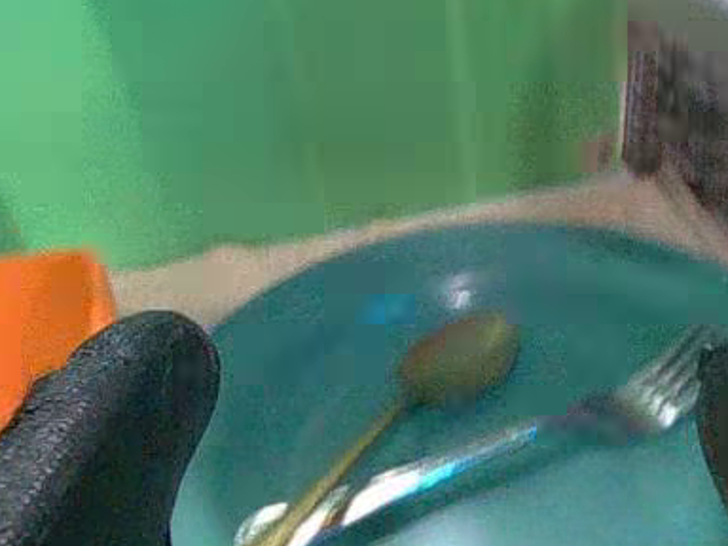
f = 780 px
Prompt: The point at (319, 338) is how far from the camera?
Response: About 29.4 centimetres.

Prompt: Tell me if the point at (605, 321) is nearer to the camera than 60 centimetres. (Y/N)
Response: Y.

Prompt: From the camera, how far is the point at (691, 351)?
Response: About 25.7 centimetres.

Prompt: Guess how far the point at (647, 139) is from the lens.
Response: About 41.2 centimetres.

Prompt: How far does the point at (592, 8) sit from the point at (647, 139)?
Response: About 7.9 centimetres.

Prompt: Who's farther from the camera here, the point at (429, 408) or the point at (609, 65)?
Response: The point at (609, 65).

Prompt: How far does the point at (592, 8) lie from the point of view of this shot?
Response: About 37.6 centimetres.

